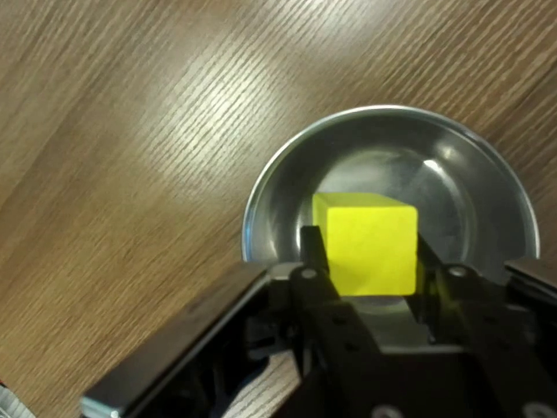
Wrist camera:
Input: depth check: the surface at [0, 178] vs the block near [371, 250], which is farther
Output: It's the surface at [0, 178].
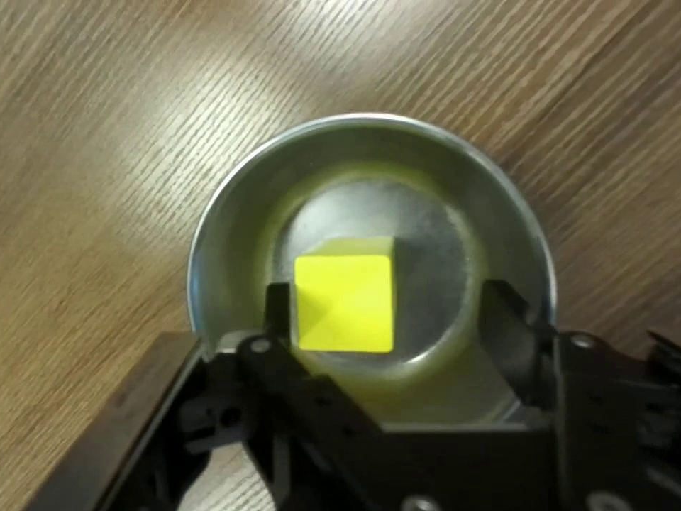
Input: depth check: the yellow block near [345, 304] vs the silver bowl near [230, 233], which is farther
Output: It's the silver bowl.
